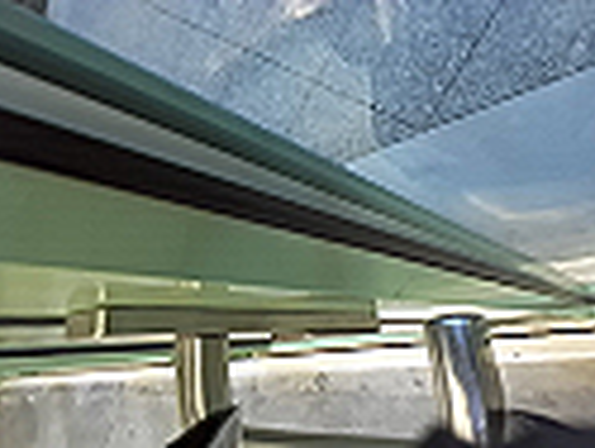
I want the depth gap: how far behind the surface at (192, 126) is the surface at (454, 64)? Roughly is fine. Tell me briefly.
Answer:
88 centimeters more distance.
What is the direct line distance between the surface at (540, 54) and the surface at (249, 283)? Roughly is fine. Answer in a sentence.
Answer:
I'd say 99 centimeters.
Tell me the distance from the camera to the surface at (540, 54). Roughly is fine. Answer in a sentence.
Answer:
It's about 90 centimeters away.
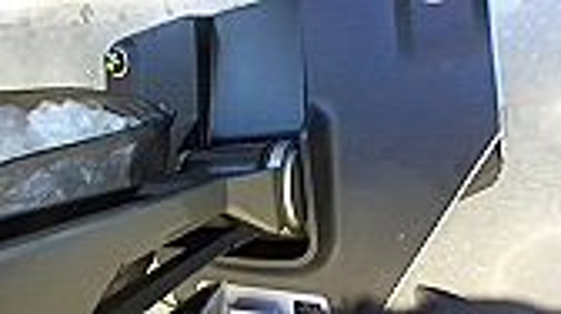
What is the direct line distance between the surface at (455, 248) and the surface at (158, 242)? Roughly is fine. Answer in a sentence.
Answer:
I'd say 64 centimeters.
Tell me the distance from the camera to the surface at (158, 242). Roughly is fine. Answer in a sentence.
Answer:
It's about 20 centimeters away.
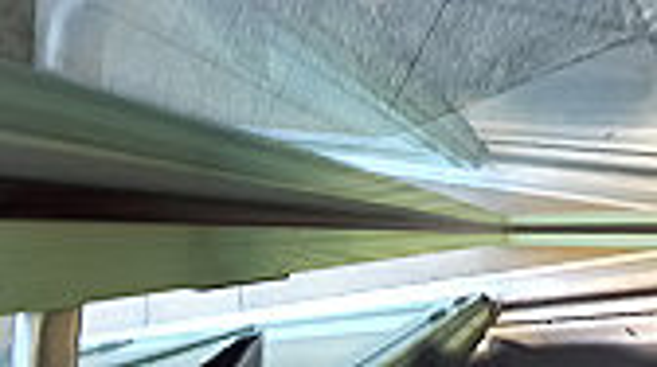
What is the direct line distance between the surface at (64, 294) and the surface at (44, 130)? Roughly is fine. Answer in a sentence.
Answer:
I'd say 6 centimeters.
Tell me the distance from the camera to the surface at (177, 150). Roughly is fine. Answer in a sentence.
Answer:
It's about 16 centimeters away.
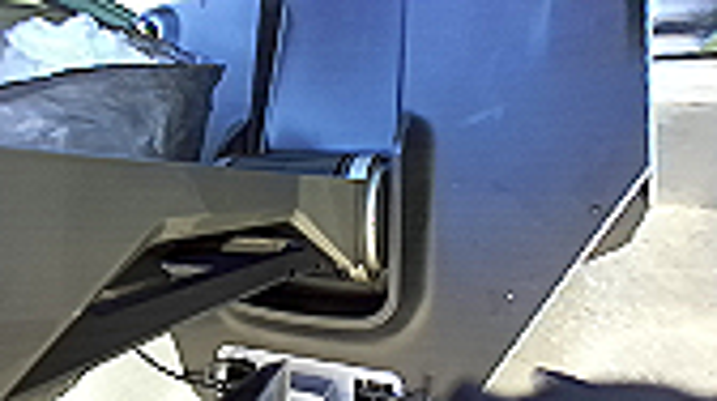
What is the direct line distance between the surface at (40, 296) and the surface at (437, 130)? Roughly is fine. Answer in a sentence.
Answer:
I'd say 36 centimeters.
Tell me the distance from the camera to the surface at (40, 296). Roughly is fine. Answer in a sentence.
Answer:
It's about 11 centimeters away.
